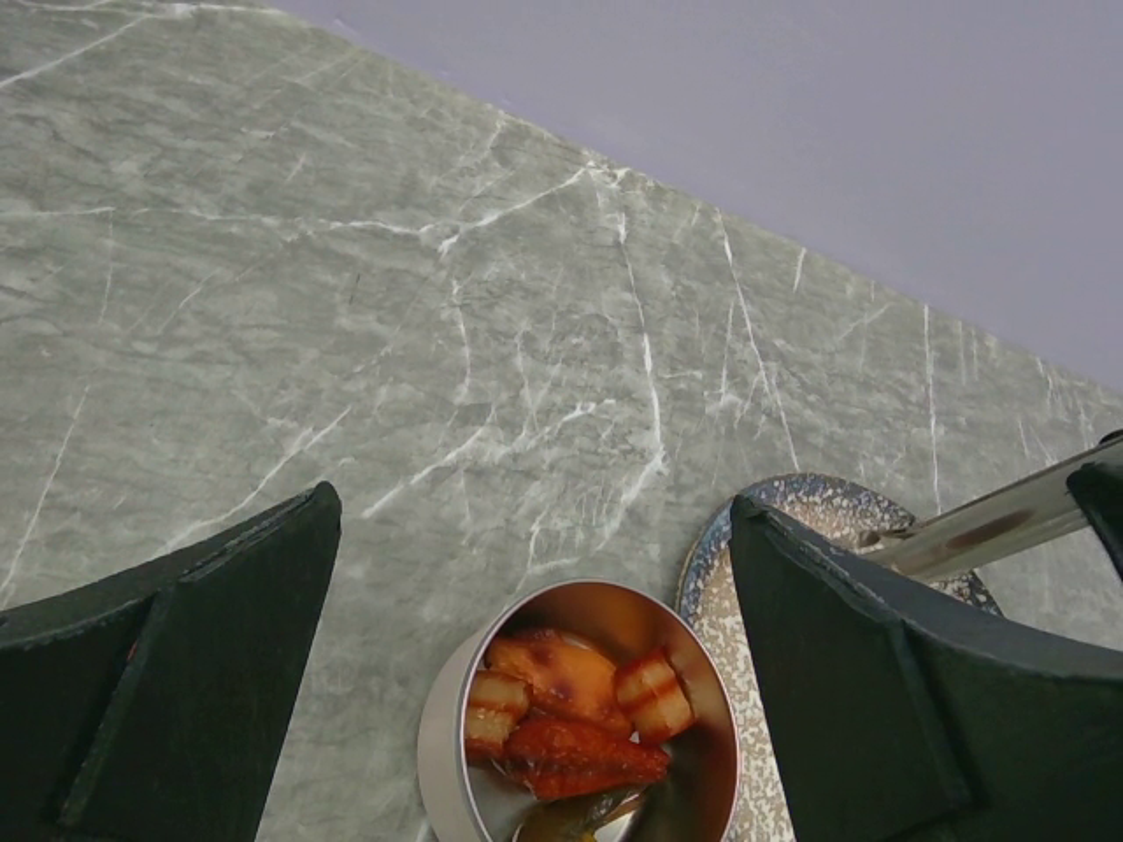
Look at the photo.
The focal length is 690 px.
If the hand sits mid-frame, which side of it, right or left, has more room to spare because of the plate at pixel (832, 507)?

Left.

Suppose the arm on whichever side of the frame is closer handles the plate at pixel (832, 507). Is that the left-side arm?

No.

